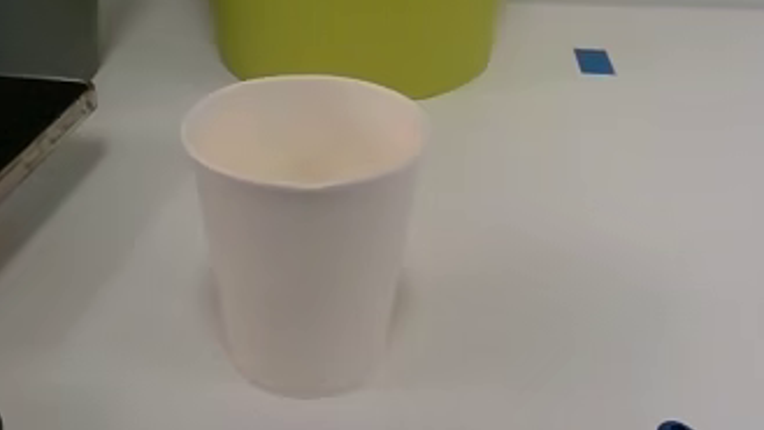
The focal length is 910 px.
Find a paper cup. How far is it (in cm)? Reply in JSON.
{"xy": [307, 210], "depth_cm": 23.9}
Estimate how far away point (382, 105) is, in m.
0.287
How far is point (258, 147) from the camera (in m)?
0.294
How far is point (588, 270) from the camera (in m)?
0.345
